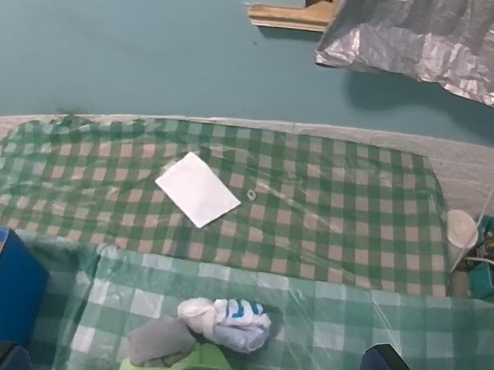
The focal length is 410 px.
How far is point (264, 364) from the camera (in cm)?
41.3
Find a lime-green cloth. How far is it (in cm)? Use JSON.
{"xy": [204, 355], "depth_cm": 42.2}
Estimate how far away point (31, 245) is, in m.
0.509
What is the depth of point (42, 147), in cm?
105.0
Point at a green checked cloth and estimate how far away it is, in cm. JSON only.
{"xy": [333, 210], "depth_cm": 88.9}
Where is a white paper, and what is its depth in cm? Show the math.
Location: (190, 184)
Edges: (179, 208), (215, 175)
Size in the image = √((215 − 179)² + (208 − 175)²) = 49 px
Real size ≈ 11.6 cm
Depth = focal length × real size / size in the image = 410 × 11.6 / 49 = 97.1 cm
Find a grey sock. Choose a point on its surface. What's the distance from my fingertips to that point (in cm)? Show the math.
Where the fingertips would meet: pixel (197, 345), depth ≈ 12.9 cm
Grey sock: pixel (164, 341), depth ≈ 39.8 cm
Forward = object depth − fingertip depth = 39.8 − 12.9 = 26.9 cm
Right of the fingertips ≈ -3.1 cm
Down from the fingertips ≈ 7.1 cm
Distance = √(forward² + right² + down²) = √(26.9² + (-3.1)² + 7.1²) = 28.0 cm
